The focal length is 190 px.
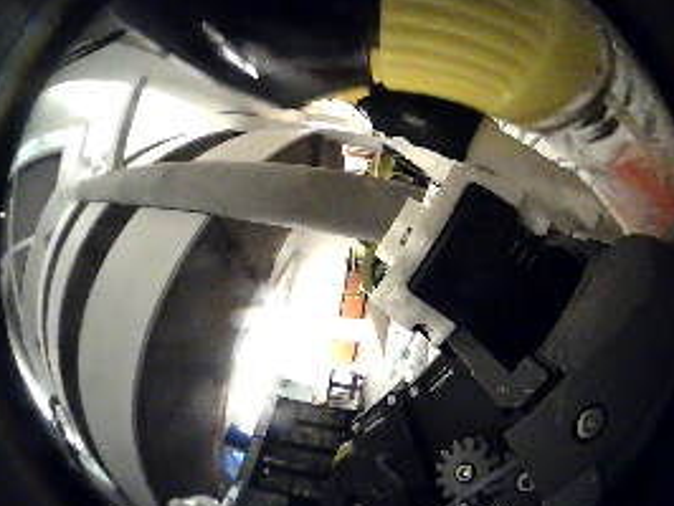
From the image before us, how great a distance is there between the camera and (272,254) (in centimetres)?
316.6

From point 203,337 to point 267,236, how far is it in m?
1.691

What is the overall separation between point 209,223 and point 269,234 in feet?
3.948

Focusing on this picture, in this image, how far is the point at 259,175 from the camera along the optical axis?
162.8 cm

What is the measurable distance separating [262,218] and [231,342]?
205.5 cm

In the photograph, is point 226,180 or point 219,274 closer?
point 226,180

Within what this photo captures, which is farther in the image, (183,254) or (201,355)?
(201,355)

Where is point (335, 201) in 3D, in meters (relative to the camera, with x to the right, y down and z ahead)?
(-0.014, -0.446, 1.619)

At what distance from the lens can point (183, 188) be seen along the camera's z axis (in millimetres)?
1716

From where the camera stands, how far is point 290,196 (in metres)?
1.645

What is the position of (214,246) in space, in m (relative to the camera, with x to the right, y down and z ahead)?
(-1.352, -0.070, 1.917)

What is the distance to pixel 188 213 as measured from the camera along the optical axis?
182.3cm

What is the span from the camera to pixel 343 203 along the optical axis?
5.307 feet

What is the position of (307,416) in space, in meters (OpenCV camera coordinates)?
(-0.625, 3.217, 3.046)

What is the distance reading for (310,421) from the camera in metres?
2.973

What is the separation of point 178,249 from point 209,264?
0.398 m

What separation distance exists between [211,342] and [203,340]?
16.5cm

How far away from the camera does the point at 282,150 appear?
289.5cm

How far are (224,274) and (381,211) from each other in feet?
6.414

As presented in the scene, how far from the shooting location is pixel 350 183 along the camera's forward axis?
62.04 inches

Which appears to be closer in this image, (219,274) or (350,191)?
(350,191)
